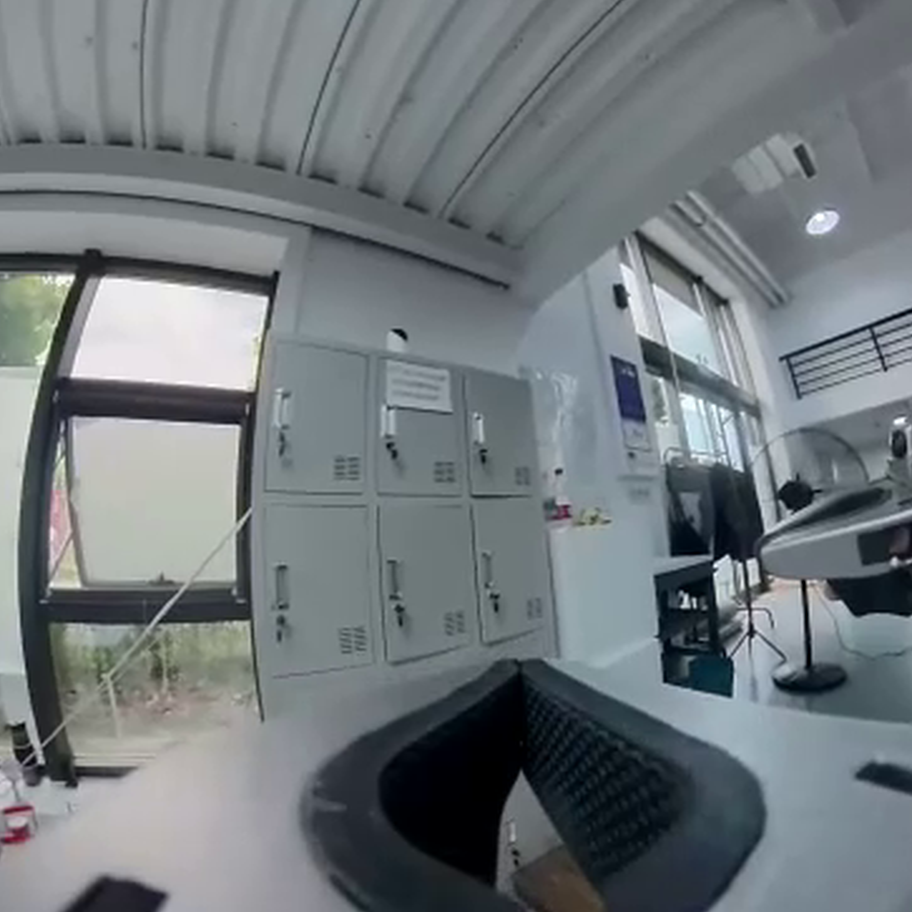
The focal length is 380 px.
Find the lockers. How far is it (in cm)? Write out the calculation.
Position in the image: (395, 543)
Edge pixels: (424, 498), (430, 653)
Apparent span = √((430 − 424)² + (653 − 498)²) = 155 px
True span ≈ 44.8 cm
Distance = focal length × true span / apparent span = 380 × 44.8 / 155 = 109.8 cm
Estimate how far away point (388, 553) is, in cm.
99.5
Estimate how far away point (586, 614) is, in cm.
128.4
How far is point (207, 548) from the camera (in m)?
1.325
